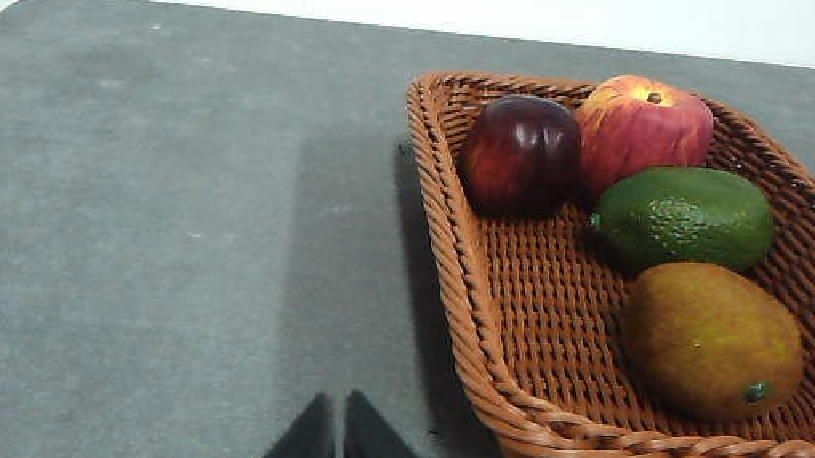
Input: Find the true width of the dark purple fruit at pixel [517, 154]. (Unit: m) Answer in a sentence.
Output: It's about 0.060 meters across.
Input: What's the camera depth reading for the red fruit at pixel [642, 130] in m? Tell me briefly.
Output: Close to 0.366 meters.
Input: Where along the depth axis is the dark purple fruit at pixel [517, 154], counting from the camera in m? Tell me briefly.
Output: Close to 0.366 meters.
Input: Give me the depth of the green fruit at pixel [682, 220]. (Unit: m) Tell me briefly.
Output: Around 0.327 meters.
